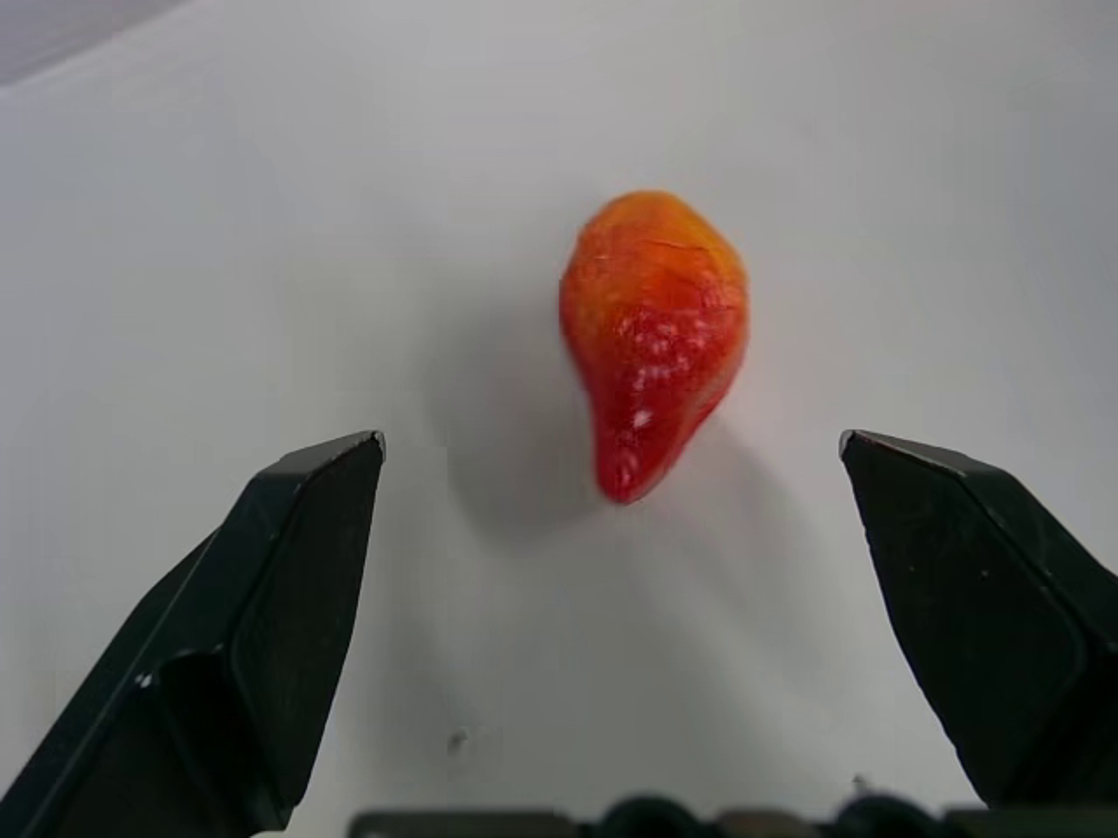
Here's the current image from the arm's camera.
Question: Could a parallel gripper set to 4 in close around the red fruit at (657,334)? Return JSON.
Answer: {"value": true}

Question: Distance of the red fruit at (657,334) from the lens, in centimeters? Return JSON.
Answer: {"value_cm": 14.5}

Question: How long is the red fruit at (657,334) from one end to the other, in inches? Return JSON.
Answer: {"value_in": 2.4}

